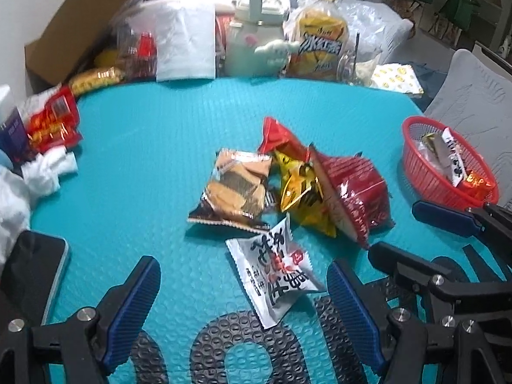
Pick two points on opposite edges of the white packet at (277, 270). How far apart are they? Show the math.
Actual span ~ 5.6 cm
Edge pixels: (242, 288), (308, 255)
Span in pixels = sqrt((308 - 242)**2 + (288 - 255)**2) = 74 px
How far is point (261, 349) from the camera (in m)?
0.17
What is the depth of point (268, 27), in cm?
35.7
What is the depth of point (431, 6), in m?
1.42
